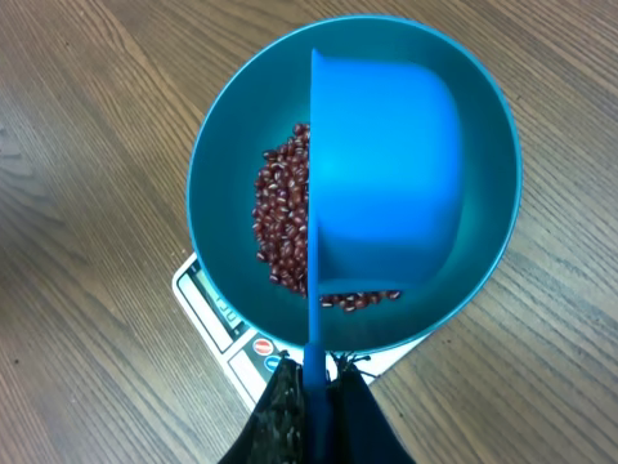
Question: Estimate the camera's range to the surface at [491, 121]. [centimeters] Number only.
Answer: 18.9

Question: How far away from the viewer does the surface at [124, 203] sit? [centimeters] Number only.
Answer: 37.5

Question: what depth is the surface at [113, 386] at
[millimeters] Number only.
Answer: 354

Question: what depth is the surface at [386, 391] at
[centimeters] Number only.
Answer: 27.9

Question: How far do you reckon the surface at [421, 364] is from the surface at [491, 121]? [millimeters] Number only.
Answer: 163

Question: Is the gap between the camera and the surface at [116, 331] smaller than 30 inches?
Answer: yes

